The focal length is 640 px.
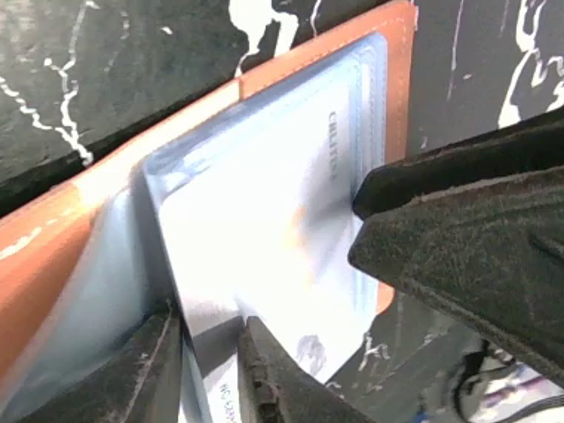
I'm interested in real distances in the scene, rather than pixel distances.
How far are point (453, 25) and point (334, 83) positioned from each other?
0.059m

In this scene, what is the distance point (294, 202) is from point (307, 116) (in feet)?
0.069

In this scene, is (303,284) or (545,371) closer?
(545,371)

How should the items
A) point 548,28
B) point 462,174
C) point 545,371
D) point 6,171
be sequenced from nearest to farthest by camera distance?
1. point 6,171
2. point 545,371
3. point 462,174
4. point 548,28

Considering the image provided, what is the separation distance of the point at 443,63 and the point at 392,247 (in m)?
0.083

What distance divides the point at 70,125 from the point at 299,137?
5.8 cm

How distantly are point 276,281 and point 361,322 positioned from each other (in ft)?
0.187

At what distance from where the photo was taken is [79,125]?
0.108m

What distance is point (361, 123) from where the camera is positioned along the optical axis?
16.7cm

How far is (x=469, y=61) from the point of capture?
21.1cm

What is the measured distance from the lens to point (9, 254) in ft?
0.343

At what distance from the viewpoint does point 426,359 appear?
0.316 m

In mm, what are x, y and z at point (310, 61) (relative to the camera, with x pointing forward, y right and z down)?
(148, 6, -34)

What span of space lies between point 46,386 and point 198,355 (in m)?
0.038

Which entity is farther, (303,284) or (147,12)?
(303,284)

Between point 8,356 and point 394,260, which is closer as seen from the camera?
point 8,356

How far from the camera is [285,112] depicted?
0.143 meters

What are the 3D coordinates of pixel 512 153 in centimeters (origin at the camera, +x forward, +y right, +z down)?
(15.4, 5.2, -1.3)

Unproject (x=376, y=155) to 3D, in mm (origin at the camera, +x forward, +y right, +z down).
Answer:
(179, 25, -15)

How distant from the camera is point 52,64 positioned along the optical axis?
0.100 meters

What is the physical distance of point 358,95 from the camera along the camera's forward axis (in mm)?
162

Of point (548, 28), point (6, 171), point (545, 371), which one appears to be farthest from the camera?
point (548, 28)

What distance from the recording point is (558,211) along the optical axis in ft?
0.420
